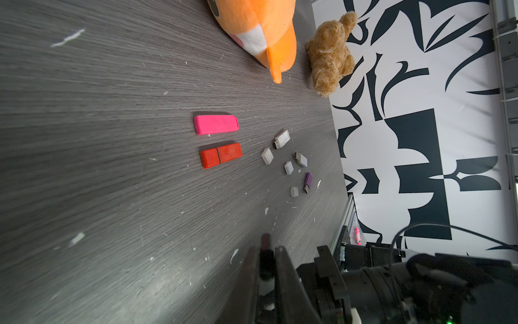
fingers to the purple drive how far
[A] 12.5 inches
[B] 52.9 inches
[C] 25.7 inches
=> A
